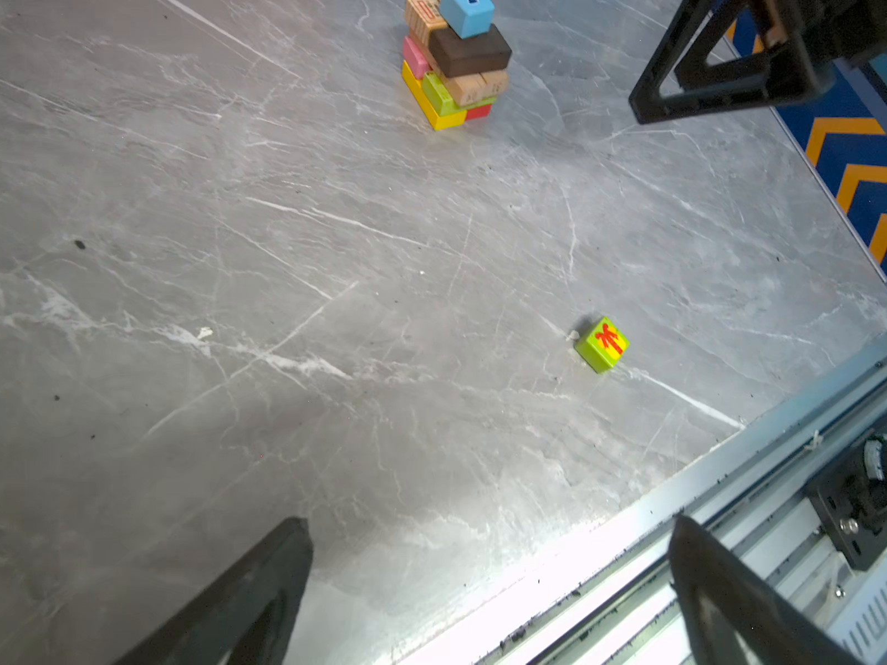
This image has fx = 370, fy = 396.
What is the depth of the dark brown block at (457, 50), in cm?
30.2
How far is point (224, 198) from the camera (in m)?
0.250
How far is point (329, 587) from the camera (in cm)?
20.0
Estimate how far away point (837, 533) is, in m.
0.312
